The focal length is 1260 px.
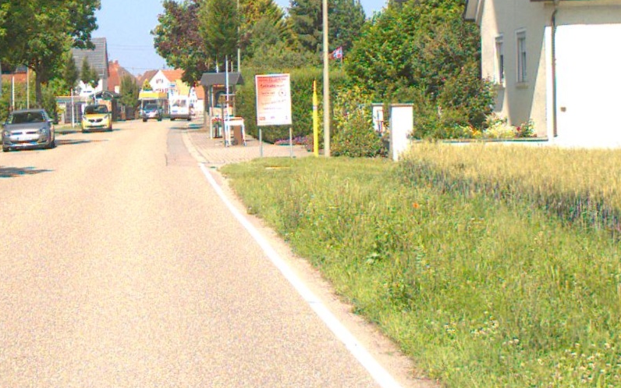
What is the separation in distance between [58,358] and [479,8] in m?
34.4

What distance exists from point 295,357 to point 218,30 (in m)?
38.6

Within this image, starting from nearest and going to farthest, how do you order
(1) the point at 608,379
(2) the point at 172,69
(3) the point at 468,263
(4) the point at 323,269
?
(1) the point at 608,379 → (3) the point at 468,263 → (4) the point at 323,269 → (2) the point at 172,69

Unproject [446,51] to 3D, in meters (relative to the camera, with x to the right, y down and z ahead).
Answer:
(4.75, -4.77, 44.86)

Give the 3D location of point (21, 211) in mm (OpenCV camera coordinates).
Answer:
(-4313, 257, 18570)

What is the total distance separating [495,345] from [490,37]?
108 feet

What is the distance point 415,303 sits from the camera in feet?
29.8

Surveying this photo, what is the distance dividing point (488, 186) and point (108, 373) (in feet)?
35.6

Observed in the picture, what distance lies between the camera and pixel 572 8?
33.6 m

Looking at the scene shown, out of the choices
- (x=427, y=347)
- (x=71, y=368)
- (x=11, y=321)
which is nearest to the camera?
(x=71, y=368)

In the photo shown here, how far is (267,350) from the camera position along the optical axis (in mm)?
8190

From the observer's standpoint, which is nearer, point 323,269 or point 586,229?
point 323,269

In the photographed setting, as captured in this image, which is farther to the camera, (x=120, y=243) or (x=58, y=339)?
(x=120, y=243)

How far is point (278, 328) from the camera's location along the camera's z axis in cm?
892

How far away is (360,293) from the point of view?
10.2 m

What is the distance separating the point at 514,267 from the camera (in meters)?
10.3

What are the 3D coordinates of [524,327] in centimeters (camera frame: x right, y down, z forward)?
(124, 73, 764)

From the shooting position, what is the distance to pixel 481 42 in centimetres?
4086

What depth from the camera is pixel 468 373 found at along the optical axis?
718 cm

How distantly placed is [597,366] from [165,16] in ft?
234

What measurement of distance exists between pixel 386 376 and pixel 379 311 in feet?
5.92

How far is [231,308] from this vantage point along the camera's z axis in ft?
31.9

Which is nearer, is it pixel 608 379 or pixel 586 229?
pixel 608 379
